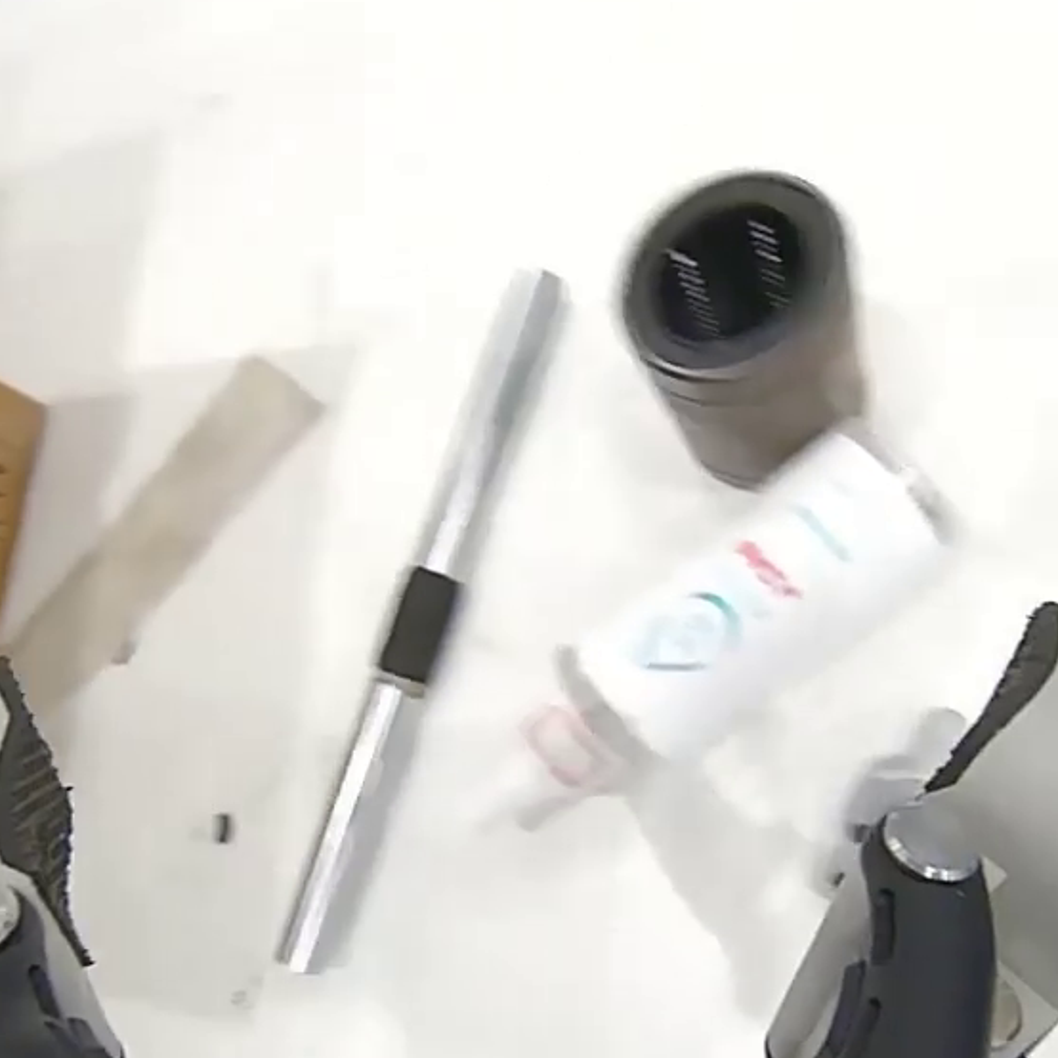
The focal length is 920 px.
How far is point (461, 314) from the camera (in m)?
0.313
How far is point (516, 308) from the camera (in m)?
0.292
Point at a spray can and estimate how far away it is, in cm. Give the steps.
Pixel: (837, 547)
Edge pixels: (663, 579), (762, 701)
Apparent span = sqrt((762 - 663)**2 + (701 - 579)**2) = 157 px
True span ~ 3.7 cm
Distance = focal length * true span / apparent span = 920 * 3.7 / 157 = 21.7 cm
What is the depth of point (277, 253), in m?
0.356
